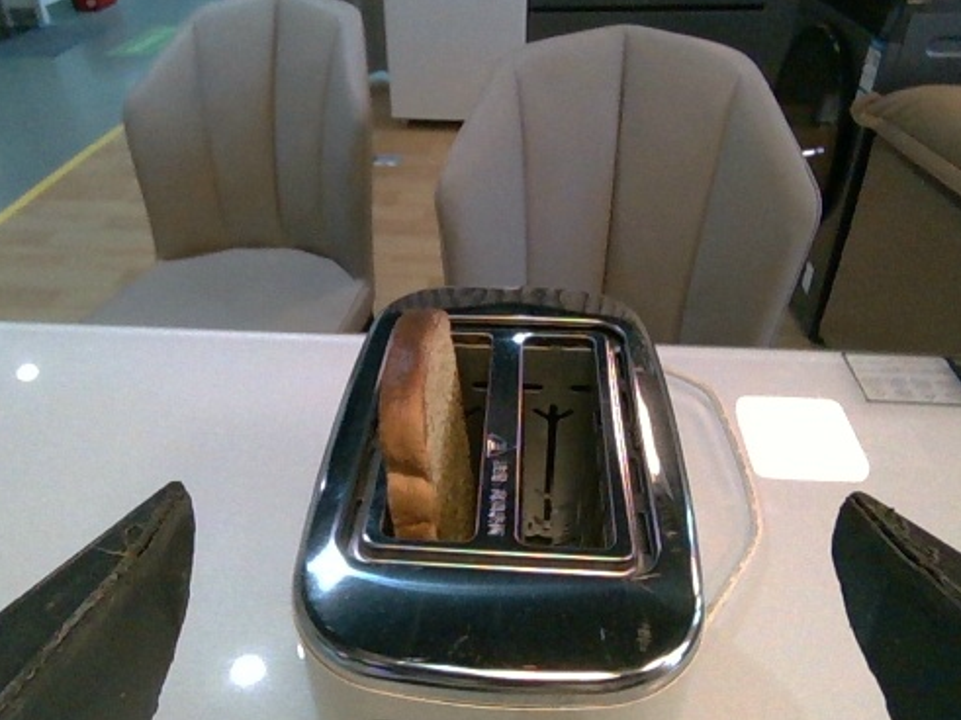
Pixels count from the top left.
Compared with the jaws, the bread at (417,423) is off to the left.
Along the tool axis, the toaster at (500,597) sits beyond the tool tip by 0.12 meters.
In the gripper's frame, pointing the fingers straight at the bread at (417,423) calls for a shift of 0.02 meters left and 0.11 meters down.
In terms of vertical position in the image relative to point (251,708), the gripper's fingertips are further up.
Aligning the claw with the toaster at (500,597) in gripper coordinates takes 0.01 meters right and 0.15 meters down.
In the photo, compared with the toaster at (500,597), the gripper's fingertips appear higher.
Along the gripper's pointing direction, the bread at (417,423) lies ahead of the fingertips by 0.18 meters.
